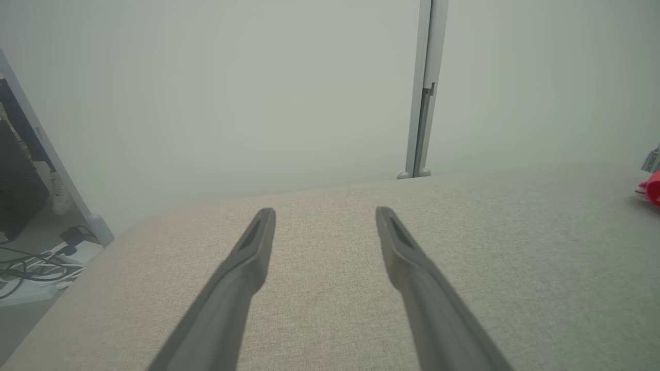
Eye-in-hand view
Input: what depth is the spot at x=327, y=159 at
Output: 76.8 cm
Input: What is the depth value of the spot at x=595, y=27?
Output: 67.4 cm
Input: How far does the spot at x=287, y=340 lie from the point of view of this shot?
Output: 23.0 cm
